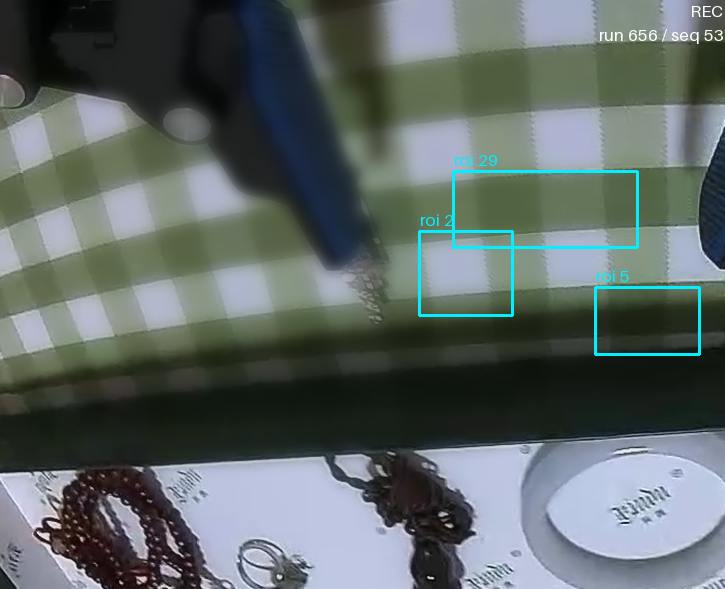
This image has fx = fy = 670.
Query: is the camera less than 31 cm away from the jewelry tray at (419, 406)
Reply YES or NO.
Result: YES
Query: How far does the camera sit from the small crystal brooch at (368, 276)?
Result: about 16 cm
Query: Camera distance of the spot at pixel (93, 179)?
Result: about 17 cm
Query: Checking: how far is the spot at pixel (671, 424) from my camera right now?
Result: about 12 cm
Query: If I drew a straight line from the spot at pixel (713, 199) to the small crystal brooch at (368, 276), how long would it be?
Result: about 8 cm
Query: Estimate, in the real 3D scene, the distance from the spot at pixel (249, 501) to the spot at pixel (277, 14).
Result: about 17 cm
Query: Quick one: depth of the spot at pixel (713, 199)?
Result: about 10 cm
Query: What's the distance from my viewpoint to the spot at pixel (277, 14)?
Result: about 8 cm
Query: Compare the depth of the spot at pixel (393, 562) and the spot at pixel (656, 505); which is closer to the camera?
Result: the spot at pixel (656, 505)
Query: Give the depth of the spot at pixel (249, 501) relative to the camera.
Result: about 21 cm
